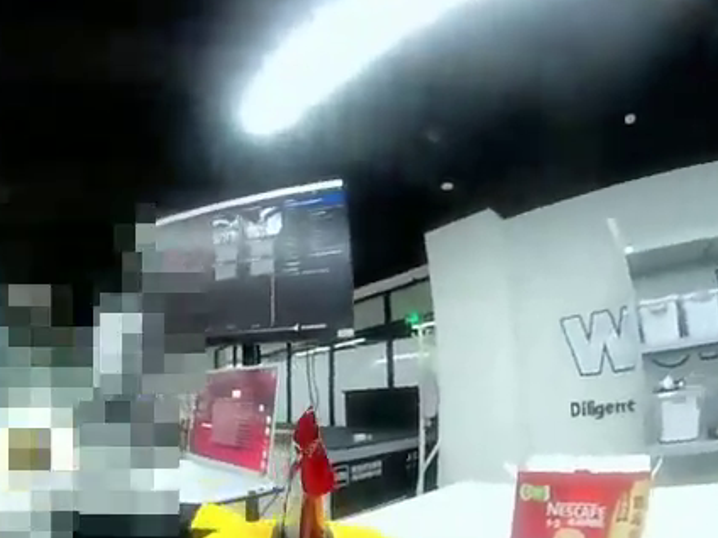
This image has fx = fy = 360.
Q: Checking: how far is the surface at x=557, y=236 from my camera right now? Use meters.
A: approximately 2.64 m
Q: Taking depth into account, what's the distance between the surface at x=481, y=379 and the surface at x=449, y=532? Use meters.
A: approximately 2.11 m
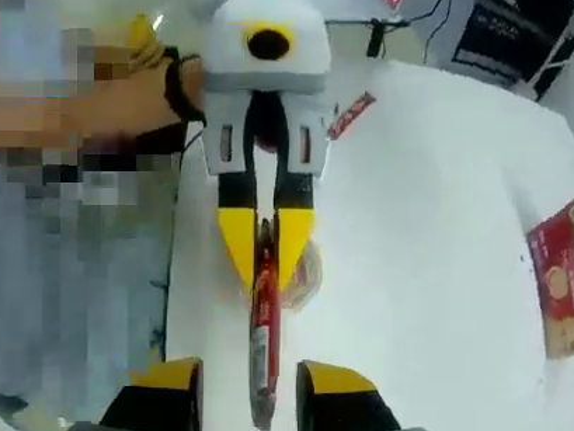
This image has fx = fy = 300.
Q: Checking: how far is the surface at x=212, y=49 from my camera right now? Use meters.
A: approximately 0.14 m
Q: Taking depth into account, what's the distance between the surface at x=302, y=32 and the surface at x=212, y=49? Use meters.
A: approximately 0.05 m
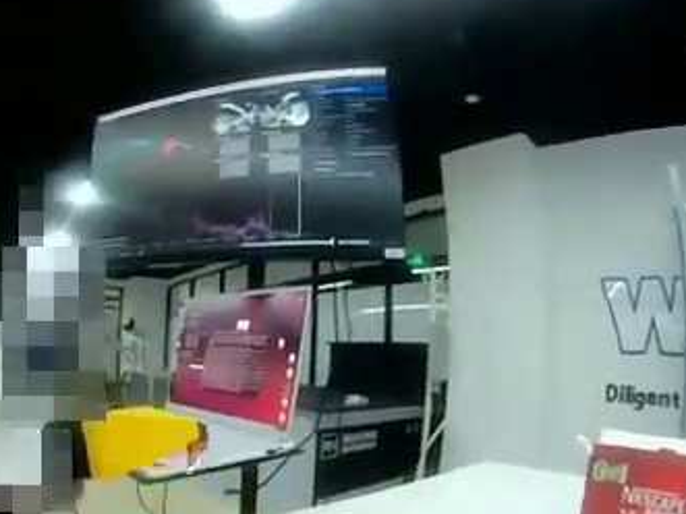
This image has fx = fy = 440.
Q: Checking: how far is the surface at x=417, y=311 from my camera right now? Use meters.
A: approximately 3.99 m
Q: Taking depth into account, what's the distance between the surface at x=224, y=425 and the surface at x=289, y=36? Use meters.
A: approximately 2.18 m
